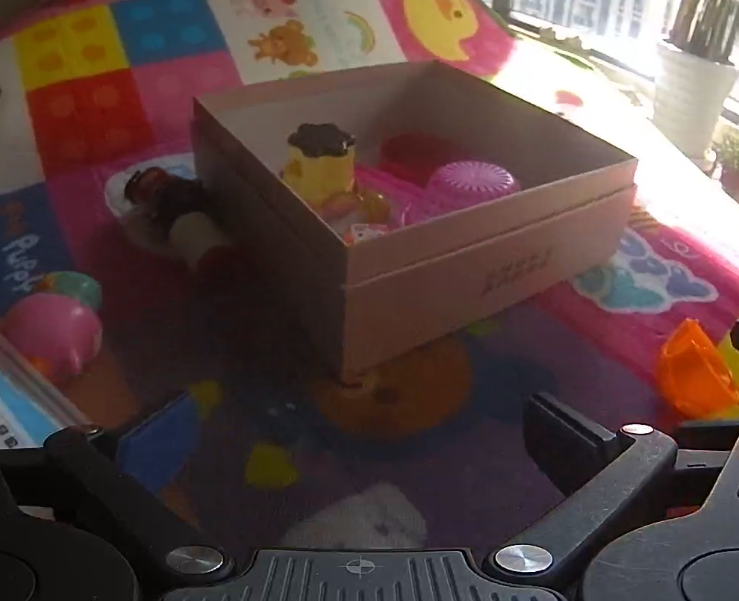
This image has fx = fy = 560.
Input: distance from camera to the pink round lid at (471, 181), in centimeters? Number only.
Output: 29.7
Input: Please tell me whether the pink ball toy at (54, 330) or the pink cardboard box at (504, 248) is farther from the camera.
Output: pink cardboard box
Input: From where this photo was taken, how far away is the spot at (64, 308), in centimeters? Number only.
Output: 22.0
Input: Is the spot at (441, 544) more in the foreground than the spot at (272, 145)? Write 1 for yes and 0 for no.
Output: 1
Input: What's the camera's distance to the spot at (566, 443), in centimeters? Number only.
Output: 11.6
Input: What's the depth to the spot at (217, 215), in centimeters? Number only.
Output: 33.2
Input: Which is closer to where the photo was taken from, the spot at (633, 328) or the spot at (366, 561)?
Output: spot at (366, 561)
